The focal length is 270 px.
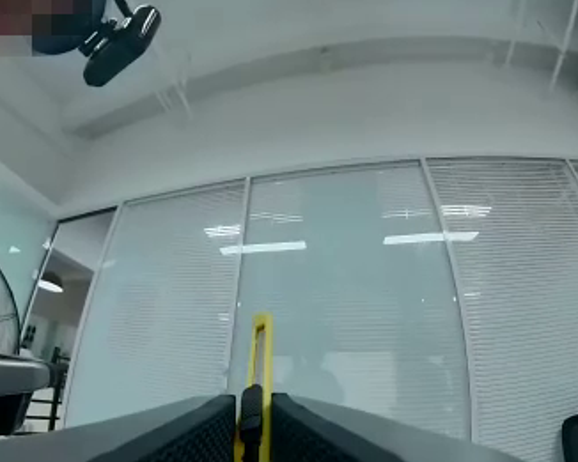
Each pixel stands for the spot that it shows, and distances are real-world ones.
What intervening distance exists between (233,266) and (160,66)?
1.797 metres

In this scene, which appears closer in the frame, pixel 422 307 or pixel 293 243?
pixel 422 307

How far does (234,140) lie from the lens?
1.961m

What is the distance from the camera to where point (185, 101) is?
195.9cm

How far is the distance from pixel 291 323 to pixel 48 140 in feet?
9.445

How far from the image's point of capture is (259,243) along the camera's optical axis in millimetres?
1469

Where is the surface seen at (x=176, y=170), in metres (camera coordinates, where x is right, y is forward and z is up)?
(-0.843, 1.918, 0.474)

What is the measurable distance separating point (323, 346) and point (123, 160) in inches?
90.98

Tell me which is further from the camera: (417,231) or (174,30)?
(174,30)

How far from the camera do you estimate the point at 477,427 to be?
814 millimetres

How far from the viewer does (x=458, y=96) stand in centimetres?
184.5

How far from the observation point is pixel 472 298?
1.109 meters

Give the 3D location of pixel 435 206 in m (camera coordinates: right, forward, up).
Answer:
(0.791, 1.393, 0.145)

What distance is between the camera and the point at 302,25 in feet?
5.943

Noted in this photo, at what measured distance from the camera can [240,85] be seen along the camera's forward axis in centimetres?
236.7

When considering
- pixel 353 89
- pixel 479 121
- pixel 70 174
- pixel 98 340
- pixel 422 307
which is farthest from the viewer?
pixel 70 174

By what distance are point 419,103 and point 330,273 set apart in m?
1.487
